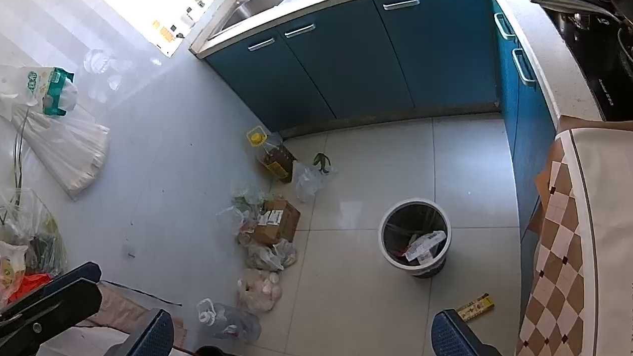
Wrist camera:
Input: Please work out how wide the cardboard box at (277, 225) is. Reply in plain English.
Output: I'd put it at 0.18 m.
